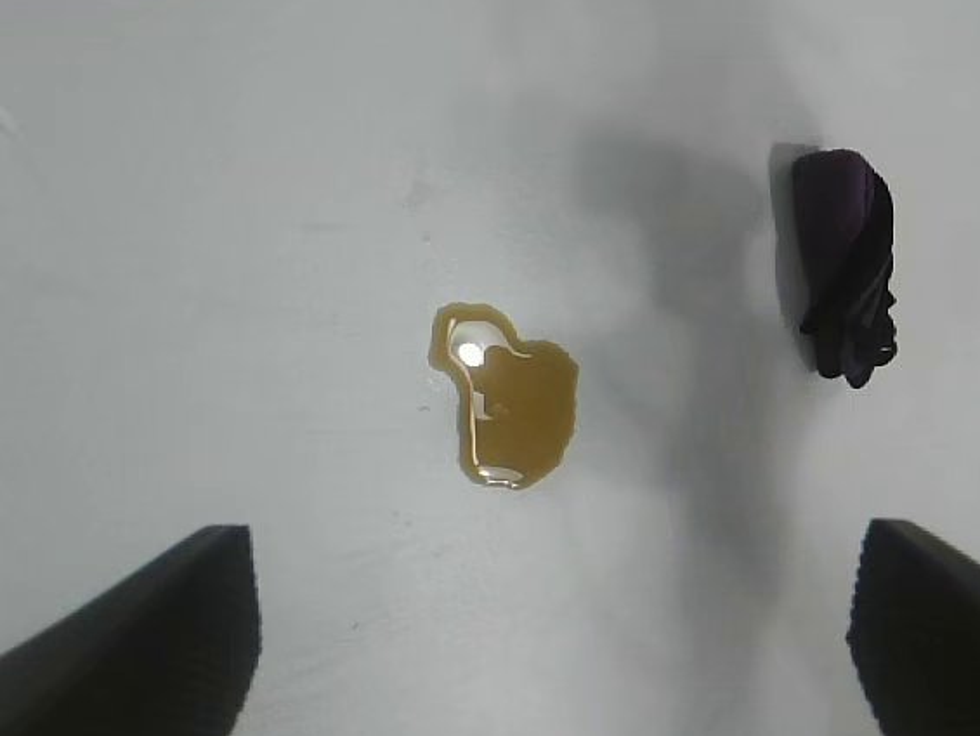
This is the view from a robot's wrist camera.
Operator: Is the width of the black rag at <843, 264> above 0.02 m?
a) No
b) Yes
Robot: b)
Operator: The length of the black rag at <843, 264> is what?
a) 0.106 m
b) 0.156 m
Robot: a)
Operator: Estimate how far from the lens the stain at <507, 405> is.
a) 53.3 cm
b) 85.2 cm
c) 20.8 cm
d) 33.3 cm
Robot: d)
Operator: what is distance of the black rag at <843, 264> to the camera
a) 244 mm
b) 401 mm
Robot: b)
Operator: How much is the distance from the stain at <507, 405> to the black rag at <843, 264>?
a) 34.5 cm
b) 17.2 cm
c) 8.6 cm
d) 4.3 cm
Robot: b)
